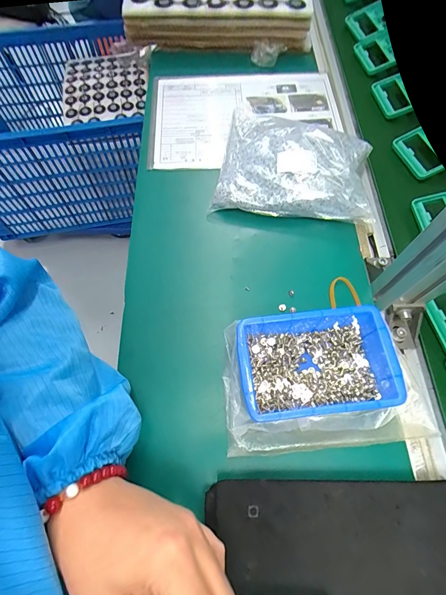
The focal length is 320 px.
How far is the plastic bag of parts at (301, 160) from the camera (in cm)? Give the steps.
Endpoints: (211, 203), (373, 216)
Actual span: about 22.9 cm
Span in pixels = sqrt((373 - 211)^2 + (216 - 203)^2) = 163 px
Distance = focal length * actual span / span in pixels = 320 * 22.9 / 163 = 45.0 cm
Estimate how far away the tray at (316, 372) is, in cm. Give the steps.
Endpoints: (239, 372), (397, 354)
Actual span: about 16.3 cm
Span in pixels = sqrt((397 - 239)^2 + (372 - 354)^2) = 159 px
Distance = focal length * actual span / span in pixels = 320 * 16.3 / 159 = 32.8 cm
